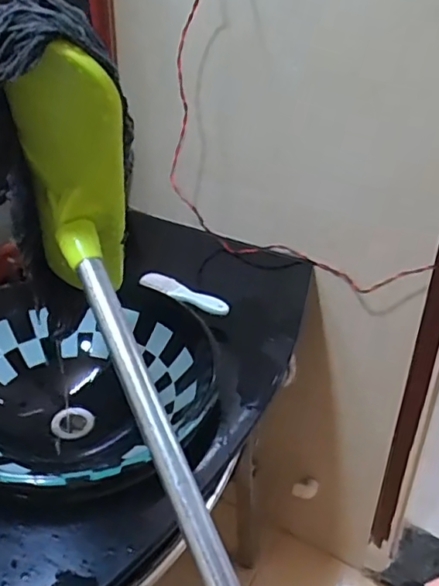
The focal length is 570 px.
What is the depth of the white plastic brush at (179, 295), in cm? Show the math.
Edge pixels: (143, 276), (229, 312)
True size across the line of sight: about 14.9 cm
Size in the image = sqrt((229 - 143)^2 + (312 - 276)^2) = 93 px
Distance from the camera = focal length * true size / size in the image = 570 * 14.9 / 93 = 91.3 cm
